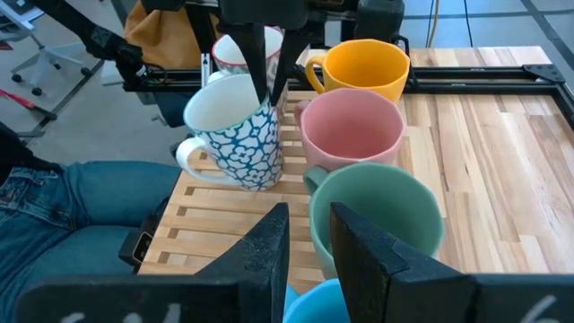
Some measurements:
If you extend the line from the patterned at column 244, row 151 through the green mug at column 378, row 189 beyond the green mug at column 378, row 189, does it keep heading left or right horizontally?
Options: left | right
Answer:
right
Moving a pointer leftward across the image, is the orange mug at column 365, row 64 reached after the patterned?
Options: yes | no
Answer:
no
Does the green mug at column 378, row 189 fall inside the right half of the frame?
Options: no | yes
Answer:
yes
